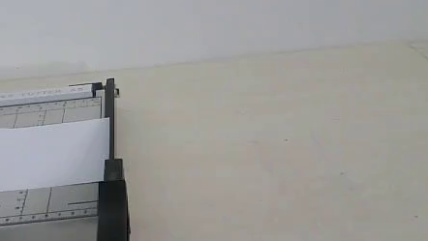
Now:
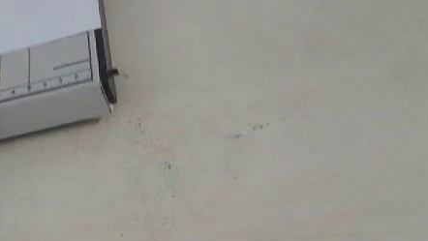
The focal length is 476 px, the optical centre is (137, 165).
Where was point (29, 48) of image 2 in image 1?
[51, 188]
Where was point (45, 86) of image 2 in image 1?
[59, 215]
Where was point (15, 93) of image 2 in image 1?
[34, 218]
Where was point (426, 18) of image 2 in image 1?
[360, 211]
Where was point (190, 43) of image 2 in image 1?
[177, 204]
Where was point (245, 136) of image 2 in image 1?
out of view
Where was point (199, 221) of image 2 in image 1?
out of view
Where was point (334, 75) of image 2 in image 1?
out of view
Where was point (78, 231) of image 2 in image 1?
out of view
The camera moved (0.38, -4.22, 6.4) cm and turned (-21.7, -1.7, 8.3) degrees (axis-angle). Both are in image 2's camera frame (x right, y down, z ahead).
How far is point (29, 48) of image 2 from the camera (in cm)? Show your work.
Same point in image 1: (51, 188)
Lens distortion: small
Corrected for the turn = (51, 188) rotated by (21.7, 1.7, -8.3) degrees = (52, 15)
Shift in y = 15 - 48 = -33 px
Pixels from centre = 15 - 165 = -150 px
Depth = (focal length * move down - pixels from centre * move ahead) / shift = (476 * (-4.22) - (-150) * 6.4) / (-33) = (-2008.72 - (-960)) / (-33) = -1048.72 / (-33) = 31.8 cm
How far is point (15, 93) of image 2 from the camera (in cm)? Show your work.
Same point in image 1: (34, 218)
Lens distortion: small
Corrected for the turn = (34, 218) rotated by (21.7, 1.7, -8.3) degrees = (42, 49)
Shift in y = 49 - 93 = -44 px
Pixels from centre = 49 - 165 = -116 px
Depth = (focal length * move down - pixels from centre * move ahead) / shift = (476 * (-4.22) - (-116) * 6.4) / (-44) = (-2008.72 - (-742.4)) / (-44) = -1266.32 / (-44) = 28.8 cm
